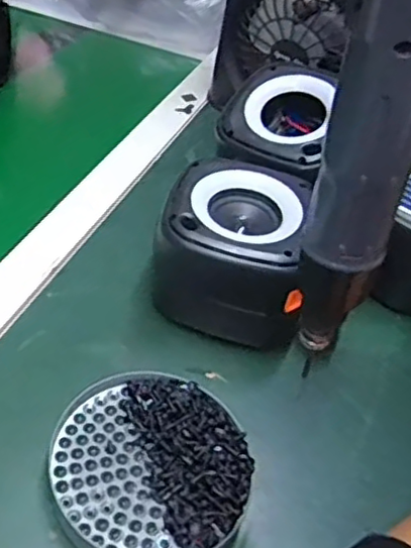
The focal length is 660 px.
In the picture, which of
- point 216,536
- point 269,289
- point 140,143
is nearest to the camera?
point 216,536

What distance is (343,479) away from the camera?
423mm

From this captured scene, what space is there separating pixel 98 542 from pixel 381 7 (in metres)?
0.29

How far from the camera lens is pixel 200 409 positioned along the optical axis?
16.03 inches

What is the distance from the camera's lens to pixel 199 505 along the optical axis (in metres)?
0.38

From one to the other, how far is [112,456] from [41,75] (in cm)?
75.7

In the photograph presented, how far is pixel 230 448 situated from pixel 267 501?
3.5 cm

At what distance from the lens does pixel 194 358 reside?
46.2 centimetres

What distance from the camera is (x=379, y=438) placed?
0.45 m

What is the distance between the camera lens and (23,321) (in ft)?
1.50

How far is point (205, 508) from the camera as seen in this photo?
1.229 ft

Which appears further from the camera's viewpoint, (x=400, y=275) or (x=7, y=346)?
(x=400, y=275)

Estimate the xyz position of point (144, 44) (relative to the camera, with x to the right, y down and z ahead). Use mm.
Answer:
(-86, -326, 907)

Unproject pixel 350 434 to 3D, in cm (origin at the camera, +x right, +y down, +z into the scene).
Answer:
(9.0, 10.0, 44.8)

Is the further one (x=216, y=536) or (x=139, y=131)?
(x=139, y=131)

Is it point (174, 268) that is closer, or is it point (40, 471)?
point (40, 471)

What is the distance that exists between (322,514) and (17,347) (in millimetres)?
214

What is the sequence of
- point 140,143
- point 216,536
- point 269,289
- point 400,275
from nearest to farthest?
point 216,536
point 269,289
point 400,275
point 140,143

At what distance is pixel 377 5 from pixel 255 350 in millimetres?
304

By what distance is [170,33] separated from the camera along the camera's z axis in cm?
89.8

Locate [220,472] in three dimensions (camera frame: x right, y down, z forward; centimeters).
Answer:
(0.7, 10.9, 38.5)

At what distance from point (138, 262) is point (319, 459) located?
19.4 cm

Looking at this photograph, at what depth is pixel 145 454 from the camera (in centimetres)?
39.2
